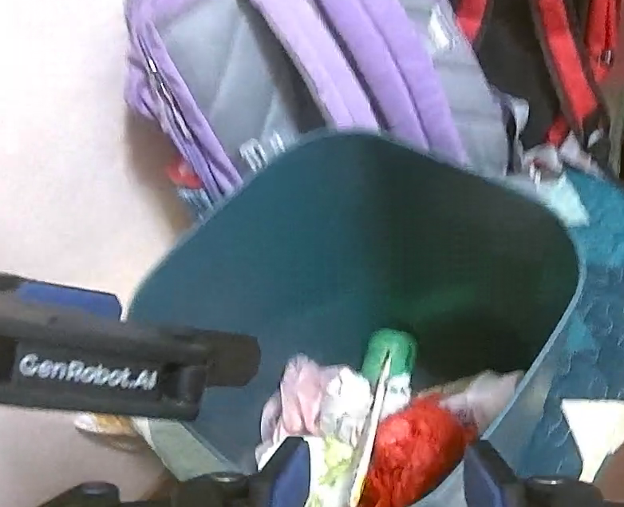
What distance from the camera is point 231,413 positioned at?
17.42 inches

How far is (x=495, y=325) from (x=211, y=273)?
21.4 centimetres

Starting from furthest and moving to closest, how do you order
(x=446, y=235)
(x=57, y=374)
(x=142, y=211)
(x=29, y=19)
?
1. (x=142, y=211)
2. (x=29, y=19)
3. (x=446, y=235)
4. (x=57, y=374)

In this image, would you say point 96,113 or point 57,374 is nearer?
point 57,374

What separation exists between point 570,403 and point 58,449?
632 millimetres

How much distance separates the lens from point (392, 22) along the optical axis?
21.01 inches

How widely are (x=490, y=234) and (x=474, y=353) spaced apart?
5.99 inches

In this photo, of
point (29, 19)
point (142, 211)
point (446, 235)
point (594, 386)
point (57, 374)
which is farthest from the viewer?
point (142, 211)

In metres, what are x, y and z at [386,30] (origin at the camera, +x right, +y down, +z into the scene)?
(0.065, -0.212, 0.536)

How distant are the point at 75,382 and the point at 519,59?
25.57 inches

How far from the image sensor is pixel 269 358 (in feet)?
1.576

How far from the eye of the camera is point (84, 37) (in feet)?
1.689

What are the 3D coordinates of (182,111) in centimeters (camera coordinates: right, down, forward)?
(-11.5, -12.5, 50.7)

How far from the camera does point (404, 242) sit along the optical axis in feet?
1.482

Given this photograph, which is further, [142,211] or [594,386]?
[142,211]

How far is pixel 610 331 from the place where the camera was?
55.4cm

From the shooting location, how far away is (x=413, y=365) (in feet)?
1.830

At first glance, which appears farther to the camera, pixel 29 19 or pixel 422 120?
pixel 422 120

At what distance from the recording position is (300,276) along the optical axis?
18.33 inches

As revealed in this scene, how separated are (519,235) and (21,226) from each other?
47.5 centimetres

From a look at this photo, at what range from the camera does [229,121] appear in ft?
1.696

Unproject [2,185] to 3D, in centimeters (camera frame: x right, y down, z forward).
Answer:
(-30.3, -7.2, 52.5)

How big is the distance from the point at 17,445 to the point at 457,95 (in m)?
0.669
